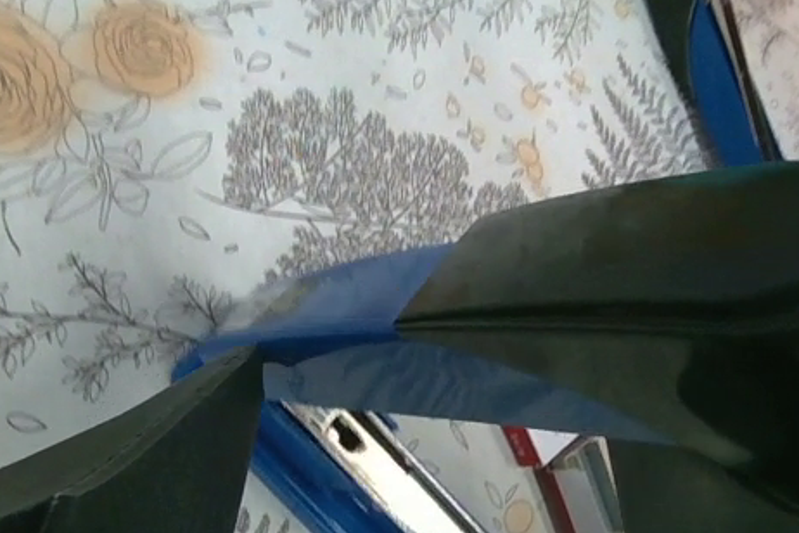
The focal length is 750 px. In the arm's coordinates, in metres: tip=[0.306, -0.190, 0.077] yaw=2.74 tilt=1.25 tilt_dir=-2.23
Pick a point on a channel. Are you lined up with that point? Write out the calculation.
Channel: pixel (417, 497)
Going straight down, the gripper lands at: (278, 398)
Gap right in the image ≈ 0.034 m
Gap up in the image ≈ -0.026 m
Image right, in the arm's axes = (cos(yaw), sin(yaw)) = (cos(2.74), sin(2.74)) = (-0.920, 0.391)
Image up, in the arm's axes = (-sin(yaw), cos(yaw)) = (-0.391, -0.920)
Move = gap right × image right + gap up × image up = 0.034 × (-0.920, 0.391) + (-0.026) × (-0.391, -0.920) = (-0.021, 0.037) m
Target = tip + move = (0.306, -0.190) + (-0.021, 0.037) = (0.285, -0.153) m
Length of the move = √((-0.021)² + 0.037²) = 0.043 m
Lined up (within 0.02 m)? 0.043 ≥ 0.02, so no
